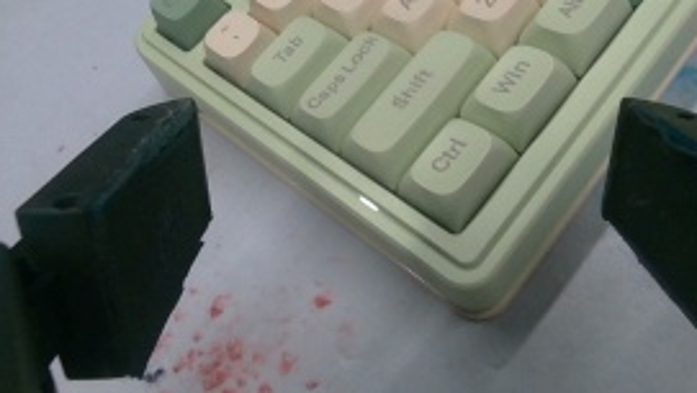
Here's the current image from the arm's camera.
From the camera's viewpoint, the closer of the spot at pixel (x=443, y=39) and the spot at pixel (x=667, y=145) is the spot at pixel (x=667, y=145).
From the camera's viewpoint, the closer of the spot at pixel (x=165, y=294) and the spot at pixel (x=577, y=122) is the spot at pixel (x=165, y=294).
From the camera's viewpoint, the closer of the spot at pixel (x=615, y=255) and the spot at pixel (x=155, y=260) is the spot at pixel (x=155, y=260).
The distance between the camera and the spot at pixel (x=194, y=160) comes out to 0.099 m.
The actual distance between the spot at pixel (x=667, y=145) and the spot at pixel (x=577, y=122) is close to 0.038 m.
